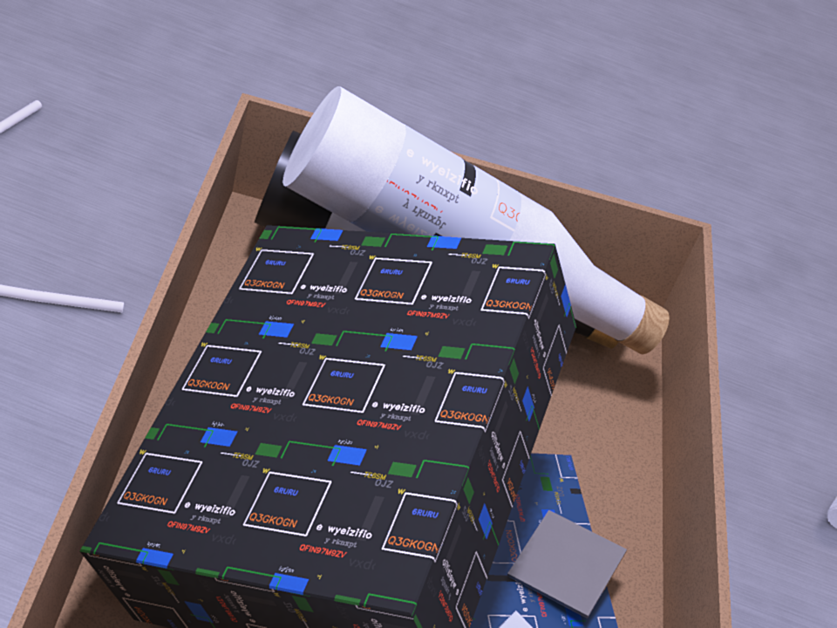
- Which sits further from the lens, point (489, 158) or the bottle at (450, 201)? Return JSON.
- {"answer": "point (489, 158)"}
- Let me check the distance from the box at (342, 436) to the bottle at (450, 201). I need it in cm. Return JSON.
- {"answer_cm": 17.2}
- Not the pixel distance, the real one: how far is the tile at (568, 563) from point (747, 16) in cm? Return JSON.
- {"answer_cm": 70.4}
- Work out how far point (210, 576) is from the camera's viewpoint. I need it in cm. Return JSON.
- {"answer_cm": 54.0}
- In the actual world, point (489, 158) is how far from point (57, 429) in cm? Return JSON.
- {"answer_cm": 39.5}
